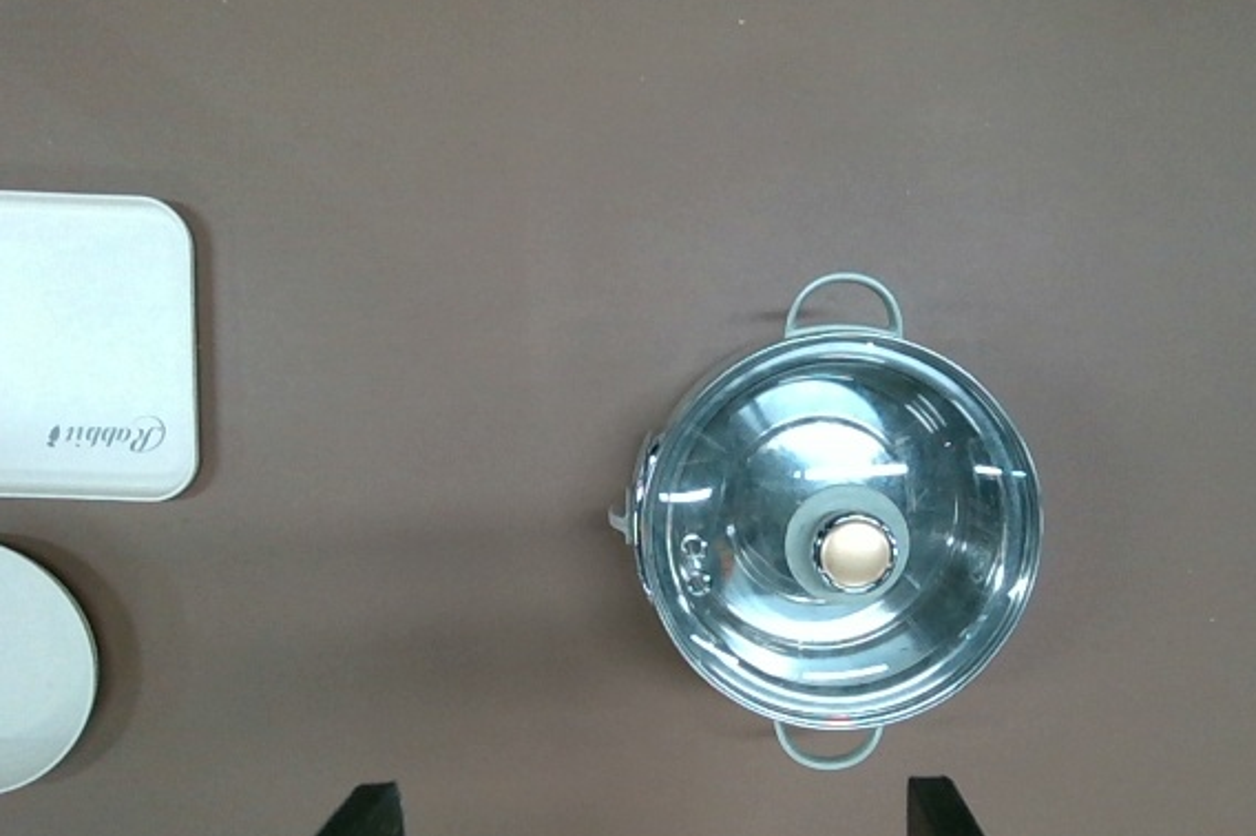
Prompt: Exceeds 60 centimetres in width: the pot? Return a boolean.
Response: False

